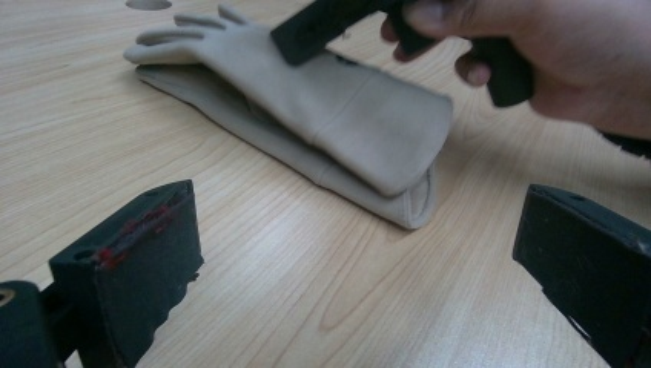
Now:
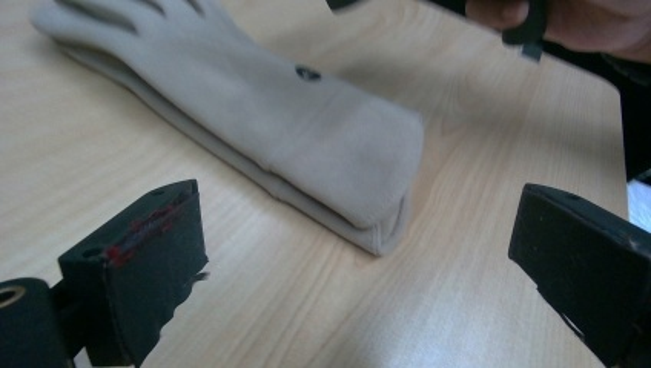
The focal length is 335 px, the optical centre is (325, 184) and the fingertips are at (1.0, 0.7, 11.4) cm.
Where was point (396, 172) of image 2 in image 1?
[423, 145]
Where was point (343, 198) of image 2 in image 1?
[376, 167]
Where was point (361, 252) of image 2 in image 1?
[394, 228]
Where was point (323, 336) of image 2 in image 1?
[360, 294]
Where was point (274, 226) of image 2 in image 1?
[315, 208]
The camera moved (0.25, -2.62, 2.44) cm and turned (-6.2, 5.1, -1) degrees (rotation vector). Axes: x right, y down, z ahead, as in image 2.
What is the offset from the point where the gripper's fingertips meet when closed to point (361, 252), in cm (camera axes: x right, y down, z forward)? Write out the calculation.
In image 1: (394, 228)
Lens distortion: small
With the camera's turn undone = (394, 228) rotated by (6.2, -5.1, 1) degrees = (362, 192)
Shift in y = 192 - 252 = -60 px
Pixels from centre = 192 - 184 = 8 px
Depth = (focal length * move down - pixels from centre * move ahead) / shift = (335 * (-2.62) - 8 * 2.44) / (-60) = (-877.7 - 19.52) / (-60) = -897.22 / (-60) = 15.0 cm
Right of the camera = (x - centre x) * depth / focal length = (361 - 325) * 15.0 / 335 = 1.6 cm
Down from the camera = (y - centre y) * depth / focal length = (252 - 184) * 15.0 / 335 = 3.0 cm
Offset = (right, down, depth) - fingertips = (1.6, 3.0, 15.0) - (1.0, 0.7, 11.4) = (0.6, 2.3, 3.6) cm
Between the fingers? no
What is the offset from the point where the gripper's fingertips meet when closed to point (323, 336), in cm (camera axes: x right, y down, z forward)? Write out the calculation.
In image 1: (360, 294)
Lens distortion: small
With the camera's turn undone = (360, 294) rotated by (6.2, -5.1, 1) degrees = (328, 255)
Shift in y = 255 - 336 = -81 px
Pixels from centre = 255 - 184 = 71 px
Depth = (focal length * move down - pixels from centre * move ahead) / shift = (335 * (-2.62) - 71 * 2.44) / (-81) = (-877.7 - 173.24) / (-81) = -1050.94 / (-81) = 13.0 cm
Right of the camera = (x - centre x) * depth / focal length = (323 - 325) * 13.0 / 335 = -0.1 cm
Down from the camera = (y - centre y) * depth / focal length = (336 - 184) * 13.0 / 335 = 5.9 cm
Offset = (right, down, depth) - fingertips = (-0.1, 5.9, 13.0) - (1.0, 0.7, 11.4) = (-1.1, 5.2, 1.6) cm
Between the fingers? no
